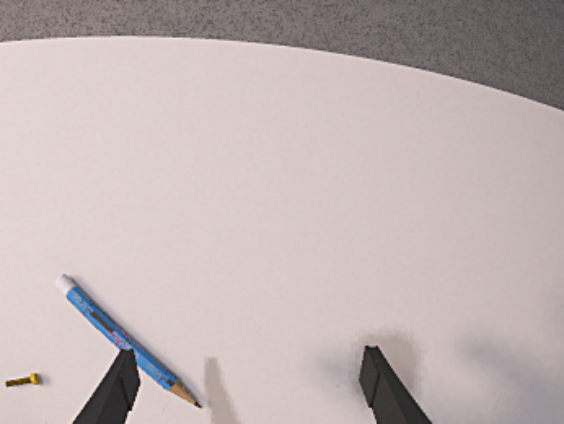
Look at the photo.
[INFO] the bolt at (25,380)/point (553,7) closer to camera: The bolt at (25,380)
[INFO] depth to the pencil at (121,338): 197 mm
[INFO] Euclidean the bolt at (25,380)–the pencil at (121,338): 72 mm
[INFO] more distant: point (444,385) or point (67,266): Point (444,385)
